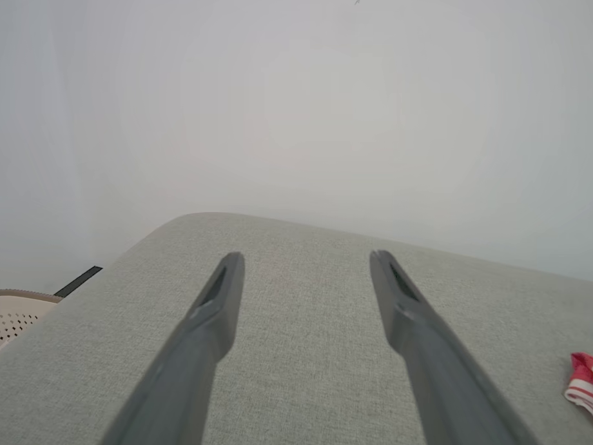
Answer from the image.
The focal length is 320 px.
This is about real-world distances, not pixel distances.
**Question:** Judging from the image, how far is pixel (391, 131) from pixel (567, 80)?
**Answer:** It's about 0.266 meters.

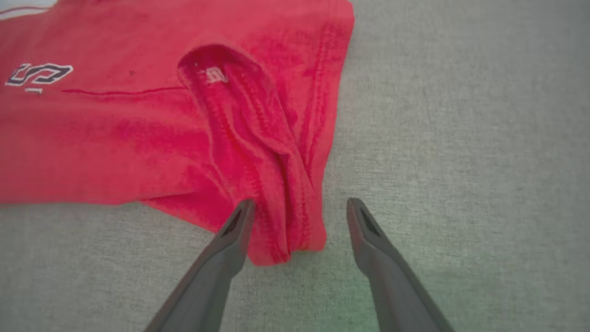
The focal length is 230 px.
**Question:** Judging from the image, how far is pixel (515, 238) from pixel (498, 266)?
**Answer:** It's about 0.018 meters.

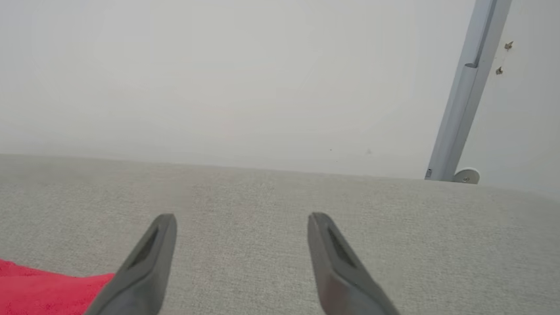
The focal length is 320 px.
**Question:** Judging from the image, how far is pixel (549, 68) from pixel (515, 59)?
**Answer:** It's about 0.057 meters.

